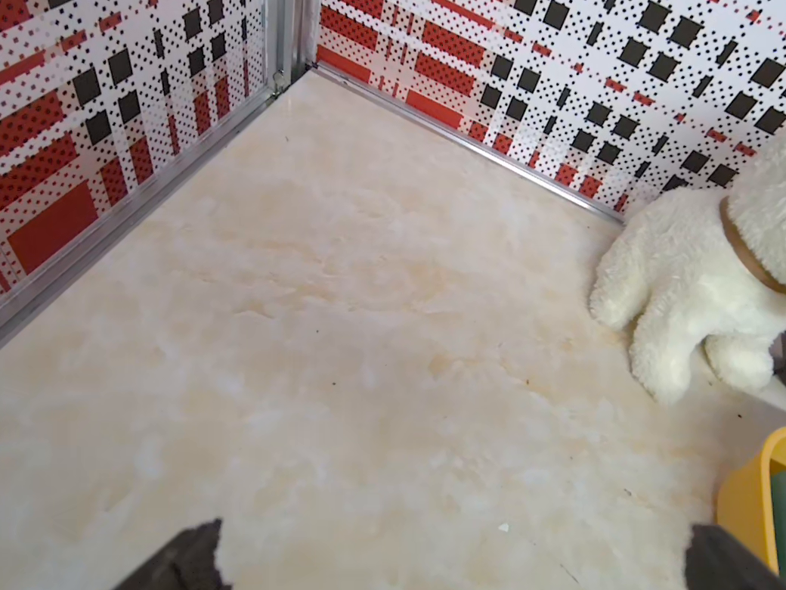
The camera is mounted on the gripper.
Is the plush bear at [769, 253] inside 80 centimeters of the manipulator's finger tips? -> Yes
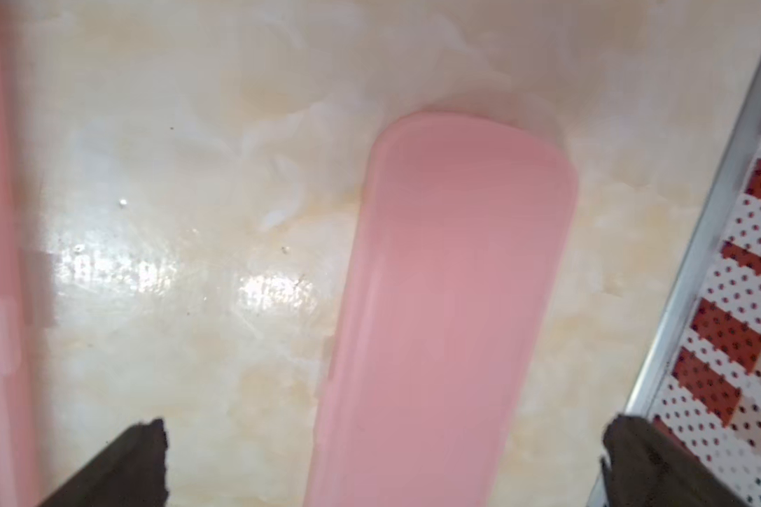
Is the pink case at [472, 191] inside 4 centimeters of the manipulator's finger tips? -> No
